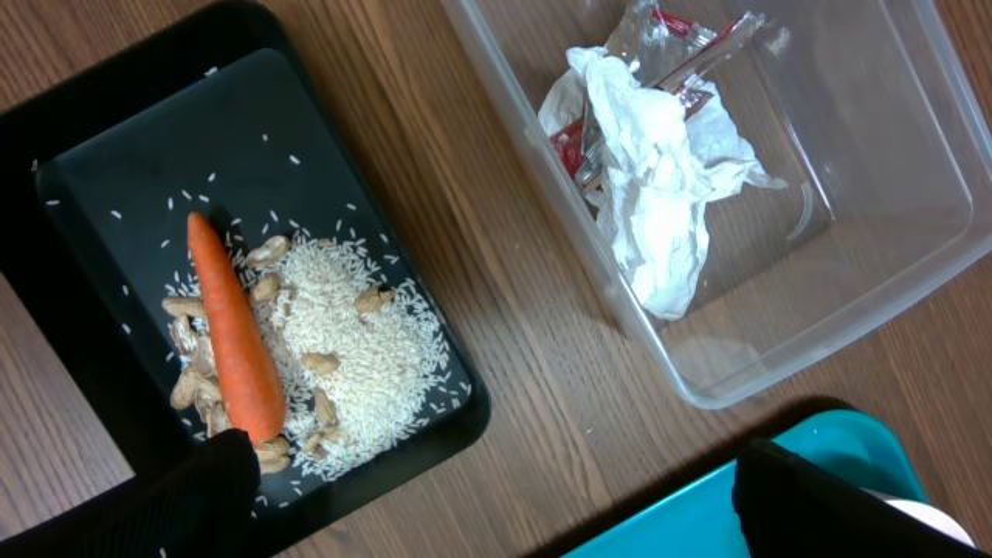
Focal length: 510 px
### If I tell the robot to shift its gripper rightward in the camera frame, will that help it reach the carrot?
No

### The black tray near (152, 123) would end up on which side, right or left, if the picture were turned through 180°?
Right

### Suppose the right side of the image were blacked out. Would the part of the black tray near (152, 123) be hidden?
No

